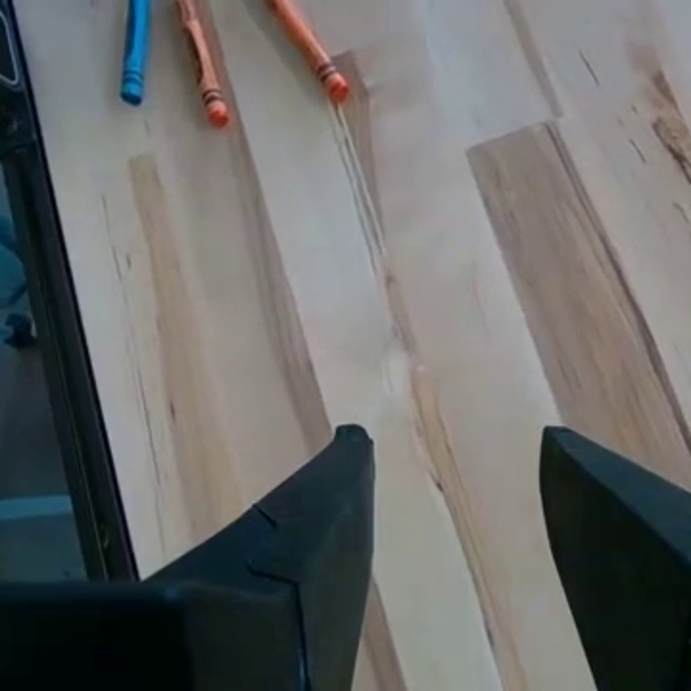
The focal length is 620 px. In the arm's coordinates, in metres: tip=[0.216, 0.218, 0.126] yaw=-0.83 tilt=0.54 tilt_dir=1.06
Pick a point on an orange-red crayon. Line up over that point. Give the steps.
Orange-red crayon: at (325, 70)
Going straight down, the gripper lands at: (499, 444)
Error right in the picture ≈ -0.073 m
Error up in the picture ≈ 0.163 m
Picture right, in the arm's axes = (cos(yaw), sin(yaw)) = (cos(-0.83), sin(-0.83)) = (0.675, -0.738)
Picture up, in the arm's axes = (-sin(yaw), cos(yaw)) = (0.738, 0.675)
Move = error right × picture right + error up × picture up = -0.073 × (0.675, -0.738) + 0.163 × (0.738, 0.675) = (0.071, 0.164) m
New position = tip + move = (0.216, 0.218) + (0.071, 0.164) = (0.287, 0.382) m
Length of the move = √(0.071² + 0.164²) = 0.179 m
Lined up to begin with (within 0.02 m)? 0.179 ≥ 0.02, so no
